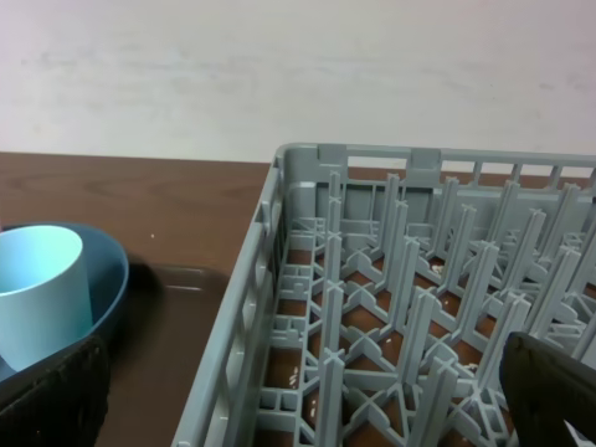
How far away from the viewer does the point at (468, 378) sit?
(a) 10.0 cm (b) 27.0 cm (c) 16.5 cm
(b)
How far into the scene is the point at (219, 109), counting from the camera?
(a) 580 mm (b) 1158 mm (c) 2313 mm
(a)
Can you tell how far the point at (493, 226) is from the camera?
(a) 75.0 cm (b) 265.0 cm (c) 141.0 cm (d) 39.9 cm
(d)
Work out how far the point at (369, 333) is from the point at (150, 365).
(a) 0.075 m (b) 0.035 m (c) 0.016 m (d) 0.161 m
(d)
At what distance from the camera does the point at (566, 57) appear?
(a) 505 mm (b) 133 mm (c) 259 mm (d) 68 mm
(a)
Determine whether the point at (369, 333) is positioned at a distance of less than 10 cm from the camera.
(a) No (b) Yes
(a)
